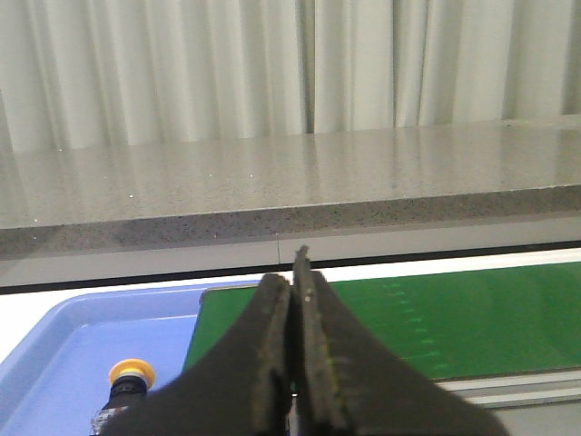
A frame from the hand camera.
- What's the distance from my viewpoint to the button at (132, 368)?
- Approximately 39.4 cm.
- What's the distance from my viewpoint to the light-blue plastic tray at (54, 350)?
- Approximately 47.0 cm.
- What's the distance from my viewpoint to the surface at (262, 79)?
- Approximately 117.4 cm.
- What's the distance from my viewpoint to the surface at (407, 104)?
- Approximately 120.2 cm.
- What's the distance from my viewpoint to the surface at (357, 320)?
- Approximately 9.0 cm.
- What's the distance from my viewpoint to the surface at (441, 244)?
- Approximately 63.2 cm.
